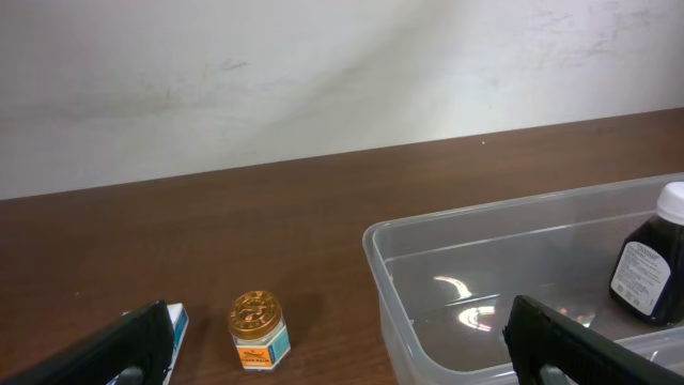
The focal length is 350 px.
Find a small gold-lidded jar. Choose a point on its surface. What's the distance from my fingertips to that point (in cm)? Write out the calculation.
Where the fingertips would meet: pixel (339, 316), depth ≈ 9.5 cm
Small gold-lidded jar: pixel (258, 326), depth ≈ 24.6 cm
Ahead = object depth - fingertip depth = 24.6 - 9.5 = 15.1 cm
Right of the fingertips ≈ -6.0 cm
Down from the fingertips ≈ 6.1 cm
Total distance = √(ahead² + right² + down²) = √(15.1² + (-6.0)² + 6.1²) = 17.4 cm
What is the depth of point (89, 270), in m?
0.39
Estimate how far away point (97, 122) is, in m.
0.54
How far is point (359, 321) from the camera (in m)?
0.30
